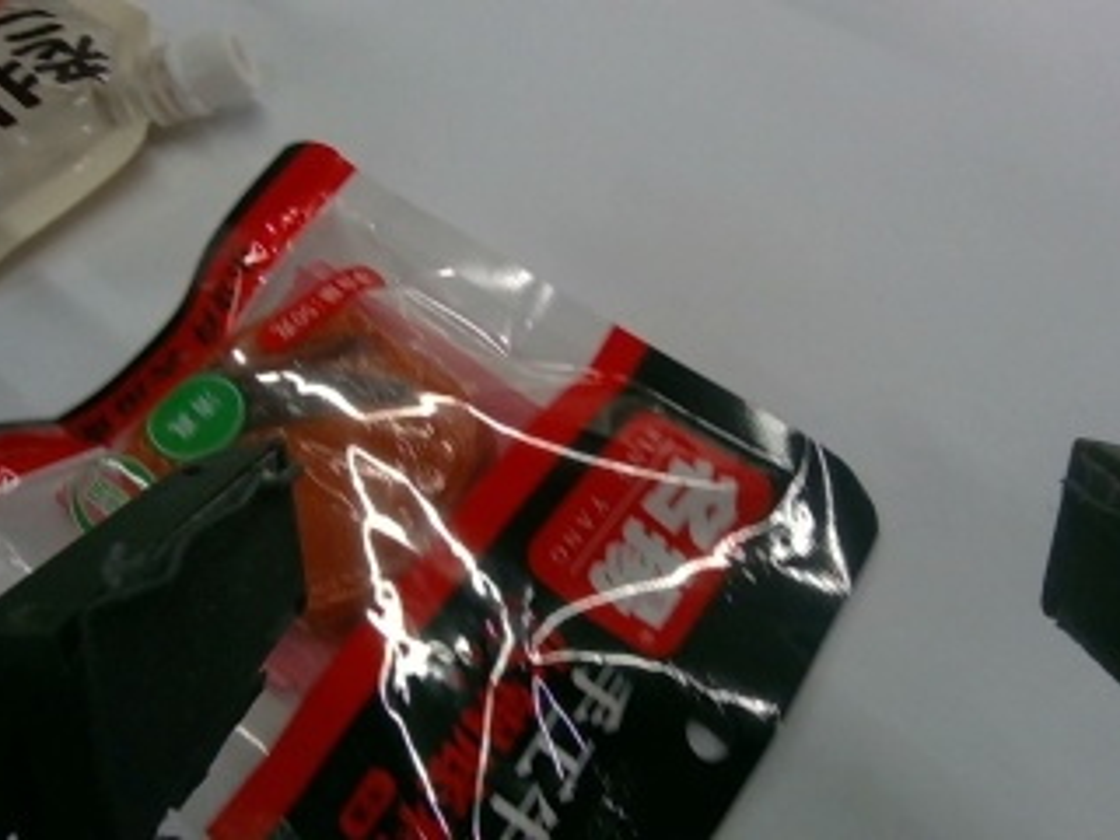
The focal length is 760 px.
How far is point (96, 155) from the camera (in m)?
0.192
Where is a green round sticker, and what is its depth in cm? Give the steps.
Location: (194, 421)
Endpoints: (163, 454), (230, 387)
Apparent size = sqrt((230 - 163)^2 + (454 - 387)^2) = 95 px
True size: about 1.6 cm
Distance from the camera = focal length * true size / apparent size = 760 * 1.6 / 95 = 12.8 cm
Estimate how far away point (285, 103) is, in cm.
21.7
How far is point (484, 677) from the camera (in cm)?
12.9
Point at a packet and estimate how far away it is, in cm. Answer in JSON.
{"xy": [586, 540], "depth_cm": 14.0}
